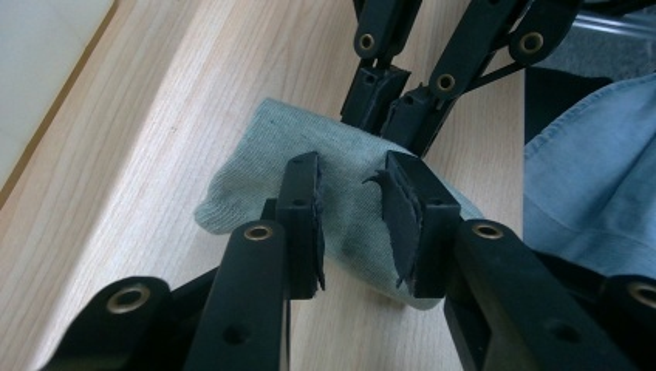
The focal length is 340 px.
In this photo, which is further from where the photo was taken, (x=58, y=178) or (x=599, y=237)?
(x=599, y=237)

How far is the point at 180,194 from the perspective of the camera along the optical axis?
5.70 inches

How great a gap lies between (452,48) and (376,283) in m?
0.07

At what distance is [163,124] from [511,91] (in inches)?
6.62

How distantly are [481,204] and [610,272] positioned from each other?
104 millimetres

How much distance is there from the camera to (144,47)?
17.3 centimetres

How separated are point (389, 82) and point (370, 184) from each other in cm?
3.8

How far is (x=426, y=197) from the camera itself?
0.07 meters

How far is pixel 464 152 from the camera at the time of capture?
0.15 m

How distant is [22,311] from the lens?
0.419 ft

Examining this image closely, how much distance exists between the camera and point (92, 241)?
0.451 ft

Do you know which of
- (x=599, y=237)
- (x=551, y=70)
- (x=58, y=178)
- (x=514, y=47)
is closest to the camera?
(x=514, y=47)

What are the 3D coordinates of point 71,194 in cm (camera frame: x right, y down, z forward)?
(-11.1, 0.4, 14.5)

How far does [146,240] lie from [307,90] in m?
0.10

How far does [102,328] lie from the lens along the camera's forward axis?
0.05 metres

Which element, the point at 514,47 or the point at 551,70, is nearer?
the point at 514,47

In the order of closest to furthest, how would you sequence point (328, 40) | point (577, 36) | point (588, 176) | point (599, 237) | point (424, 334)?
point (424, 334) < point (328, 40) < point (599, 237) < point (588, 176) < point (577, 36)

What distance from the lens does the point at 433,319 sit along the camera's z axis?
0.416ft

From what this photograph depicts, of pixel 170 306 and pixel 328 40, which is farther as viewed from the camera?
pixel 328 40

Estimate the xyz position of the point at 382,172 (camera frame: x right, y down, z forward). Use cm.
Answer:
(1.6, -0.3, 9.5)

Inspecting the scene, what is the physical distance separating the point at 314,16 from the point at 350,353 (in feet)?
0.54

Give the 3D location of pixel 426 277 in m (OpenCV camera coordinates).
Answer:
(0.023, 0.021, 0.076)

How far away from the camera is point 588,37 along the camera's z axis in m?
0.74
